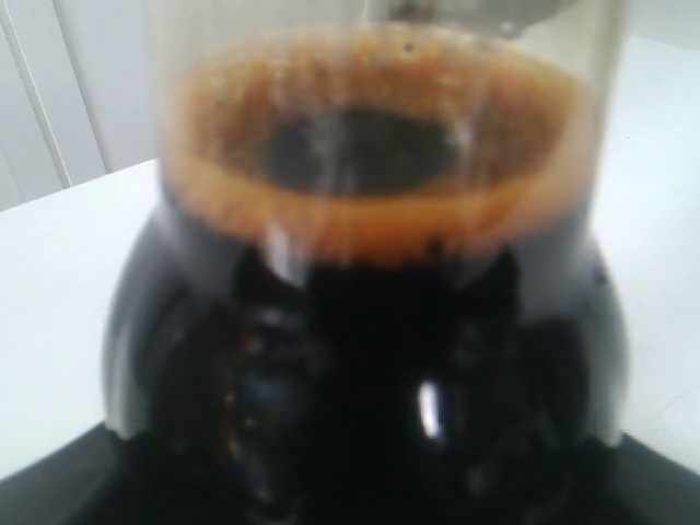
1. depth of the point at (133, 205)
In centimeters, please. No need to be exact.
38 cm.
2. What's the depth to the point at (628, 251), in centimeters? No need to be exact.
34 cm.
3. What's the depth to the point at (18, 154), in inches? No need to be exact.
30 in.
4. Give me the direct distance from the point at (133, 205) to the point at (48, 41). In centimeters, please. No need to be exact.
47 cm.
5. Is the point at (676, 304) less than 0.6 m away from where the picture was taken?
Yes.
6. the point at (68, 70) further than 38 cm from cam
Yes.
